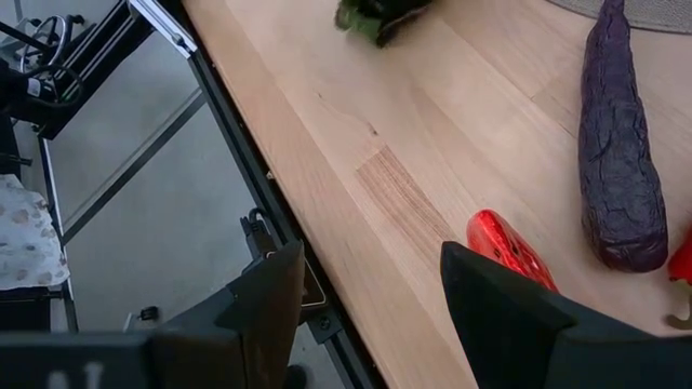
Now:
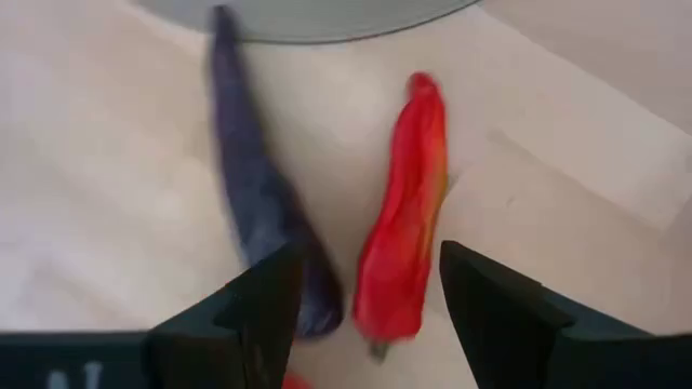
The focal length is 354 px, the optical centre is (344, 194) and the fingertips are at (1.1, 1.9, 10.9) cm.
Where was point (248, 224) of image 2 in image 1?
[603, 143]
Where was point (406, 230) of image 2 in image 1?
out of view
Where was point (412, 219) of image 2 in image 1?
out of view
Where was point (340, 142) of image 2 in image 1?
out of view
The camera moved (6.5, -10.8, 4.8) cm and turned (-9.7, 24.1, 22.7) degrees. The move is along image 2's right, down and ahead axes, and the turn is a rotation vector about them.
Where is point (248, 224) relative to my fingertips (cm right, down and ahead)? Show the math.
Match in image 1: (603, 143)
Lens distortion: small
Without the rotation = (603, 143) rotated by (9.7, -24.1, -22.7) degrees = (387, 35)
Parallax in y = 35 - 224 = -189 px
Pixels from centre = 35 - 194 = -159 px
Depth = (focal length · move down - pixels from centre · move ahead) / parallax = (354 · (-10.8) - (-159) · 4.8) / (-189) = (-3823.2 - (-763.2)) / (-189) = -3060 / (-189) = 16.2 cm
Right of the camera = (x - centre x) · depth / focal length = (248 - 344) · 16.2 / 354 = -4.4 cm
Down from the camera = (y - centre y) · depth / focal length = (224 - 194) · 16.2 / 354 = 1.4 cm
Offset = (right, down, depth) - fingertips = (-4.4, 1.4, 16.2) - (1.1, 1.9, 10.9) = (-5.5, -0.5, 5.3) cm
Between the fingers? no
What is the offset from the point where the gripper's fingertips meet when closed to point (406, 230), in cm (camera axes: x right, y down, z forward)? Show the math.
Match in image 1: out of view, so can't triangulate
Depth ≈ 14.9 cm
Right of the camera = (x - centre x) · depth / focal length = (406 - 344) · 14.9 / 354 = 2.6 cm
Down from the camera = (y - centre y) · depth / focal length = (230 - 194) · 14.9 / 354 = 1.5 cm
Offset = (right, down, depth) - fingertips = (2.6, 1.5, 14.9) - (1.1, 1.9, 10.9) = (1.5, -0.4, 4.0) cm
Between the fingers? no
